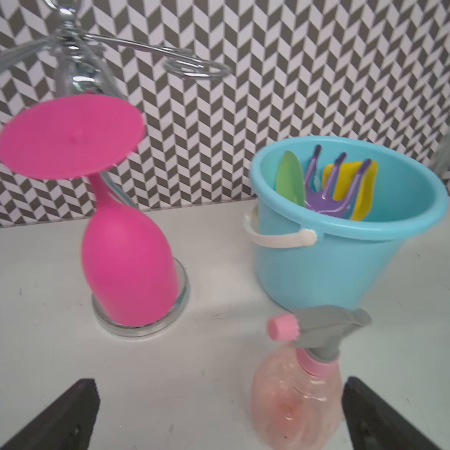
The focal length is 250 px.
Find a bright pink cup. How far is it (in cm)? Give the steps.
Position in the image: (126, 265)
Endpoints: (46, 101), (178, 292)
Apparent span = sqrt((178 - 46)^2 + (292 - 101)^2) = 232 px
Physical span: about 19.0 cm
Depth = focal length * physical span / apparent span = 250 * 19.0 / 232 = 20.5 cm
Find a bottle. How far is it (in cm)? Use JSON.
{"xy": [296, 393], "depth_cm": 20.6}
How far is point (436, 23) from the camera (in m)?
0.48
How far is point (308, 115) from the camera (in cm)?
54.9
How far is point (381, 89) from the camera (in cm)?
53.8
